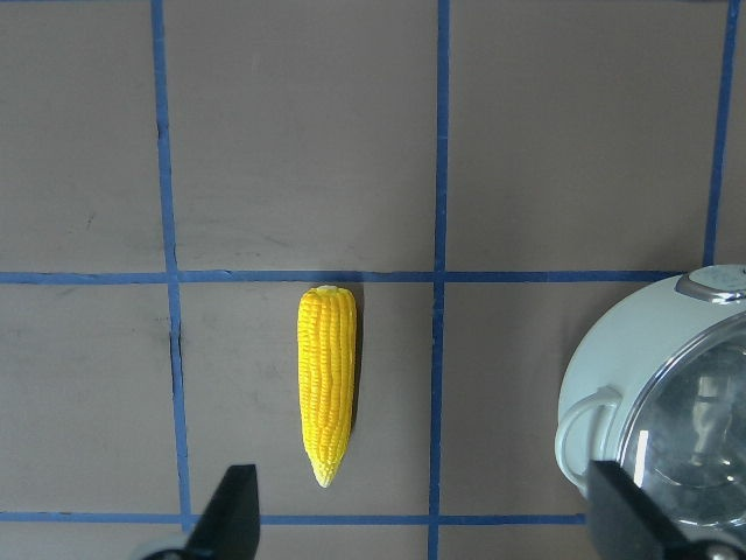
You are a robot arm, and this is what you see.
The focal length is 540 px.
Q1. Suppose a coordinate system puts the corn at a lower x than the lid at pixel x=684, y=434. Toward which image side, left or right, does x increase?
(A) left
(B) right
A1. (B)

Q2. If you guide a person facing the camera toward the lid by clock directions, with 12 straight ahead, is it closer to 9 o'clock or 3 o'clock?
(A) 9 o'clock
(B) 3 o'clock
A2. (A)

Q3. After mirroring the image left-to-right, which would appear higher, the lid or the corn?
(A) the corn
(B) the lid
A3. (A)

